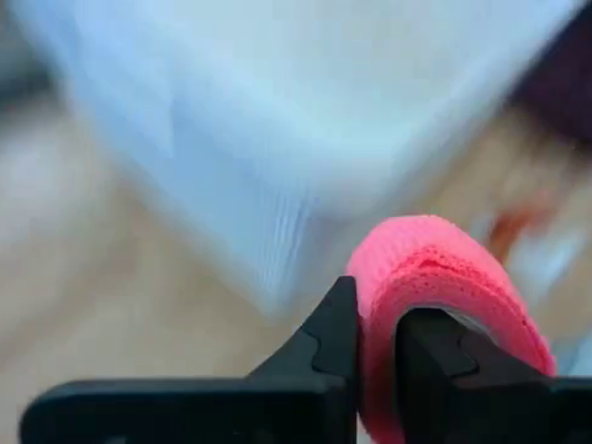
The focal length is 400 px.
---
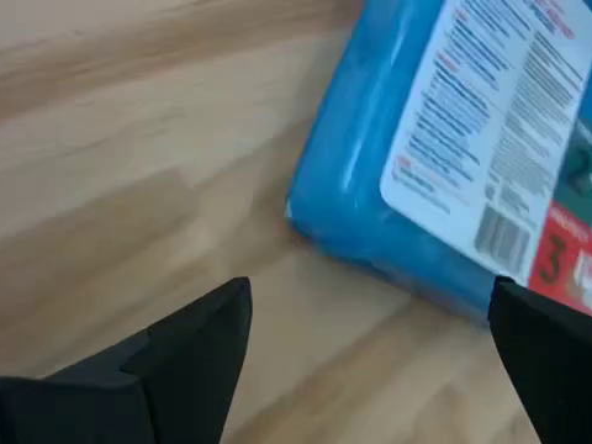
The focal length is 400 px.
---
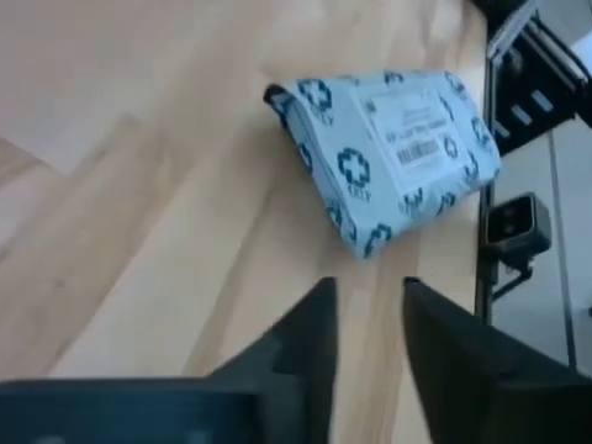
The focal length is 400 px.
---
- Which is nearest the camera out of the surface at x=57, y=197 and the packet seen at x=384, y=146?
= surface at x=57, y=197
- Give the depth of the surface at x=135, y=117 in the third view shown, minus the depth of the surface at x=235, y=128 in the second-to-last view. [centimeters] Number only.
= 8.7
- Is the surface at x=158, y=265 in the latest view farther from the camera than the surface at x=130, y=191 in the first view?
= no
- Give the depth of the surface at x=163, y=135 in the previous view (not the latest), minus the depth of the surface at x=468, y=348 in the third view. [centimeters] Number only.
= 7.9
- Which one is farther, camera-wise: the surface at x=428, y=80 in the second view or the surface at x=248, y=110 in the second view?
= surface at x=248, y=110 in the second view
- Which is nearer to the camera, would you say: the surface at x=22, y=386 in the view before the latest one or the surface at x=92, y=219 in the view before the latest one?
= surface at x=22, y=386 in the view before the latest one
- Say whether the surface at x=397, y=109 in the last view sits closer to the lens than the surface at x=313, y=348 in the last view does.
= no
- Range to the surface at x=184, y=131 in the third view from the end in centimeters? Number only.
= 21.5
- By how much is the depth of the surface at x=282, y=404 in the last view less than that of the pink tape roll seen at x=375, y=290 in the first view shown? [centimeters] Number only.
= 4.1
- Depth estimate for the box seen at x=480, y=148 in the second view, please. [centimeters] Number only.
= 13.2
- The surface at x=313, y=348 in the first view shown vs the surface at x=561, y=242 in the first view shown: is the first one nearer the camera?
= yes
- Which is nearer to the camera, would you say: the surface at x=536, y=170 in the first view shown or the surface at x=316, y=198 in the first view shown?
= surface at x=316, y=198 in the first view shown
